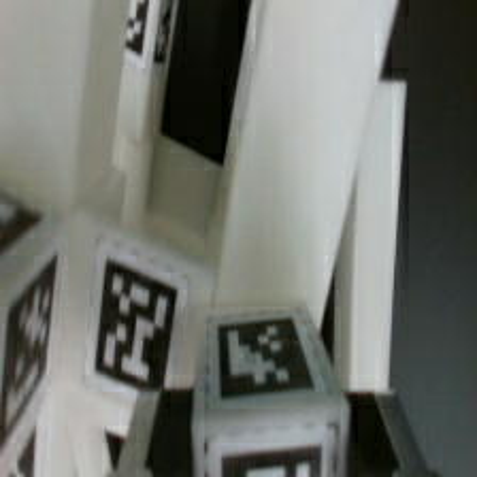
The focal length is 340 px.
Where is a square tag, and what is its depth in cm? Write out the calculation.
Position in the image: (139, 303)
Endpoints: (91, 314), (181, 321)
Apparent size = √((181 − 91)² + (321 − 314)²) = 90 px
True size ≈ 2.5 cm
Distance = focal length × true size / apparent size = 340 × 2.5 / 90 = 9.4 cm
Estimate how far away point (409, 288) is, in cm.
20.5
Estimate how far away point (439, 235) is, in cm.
20.1
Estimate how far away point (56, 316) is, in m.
0.092
